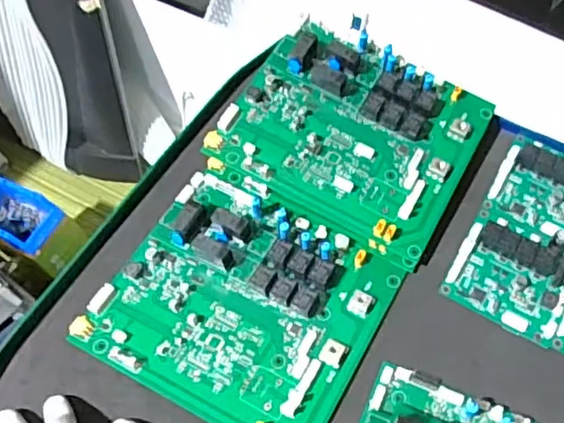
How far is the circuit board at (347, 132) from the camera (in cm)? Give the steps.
Opposite edges: (247, 83), (455, 190)
Real span ~ 20.2 cm
Apparent span = sqrt((455 - 247)**2 + (190 - 83)**2) = 234 px
Focal length ~ 600 px
Distance = focal length * real span / apparent span = 600 * 20.2 / 234 = 51.8 cm
